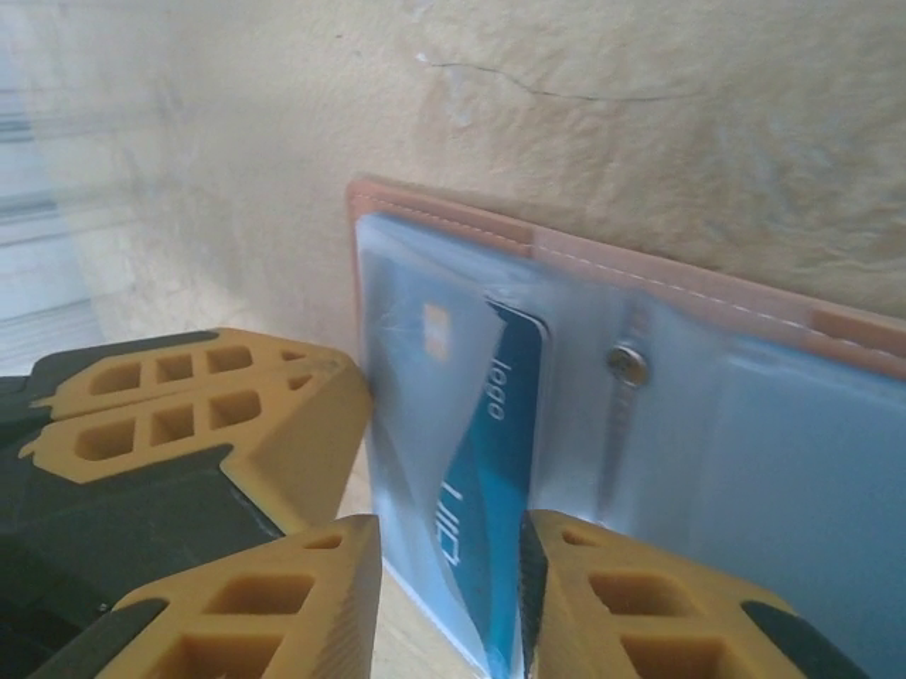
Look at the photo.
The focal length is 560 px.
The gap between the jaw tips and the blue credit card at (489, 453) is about 20 millimetres.
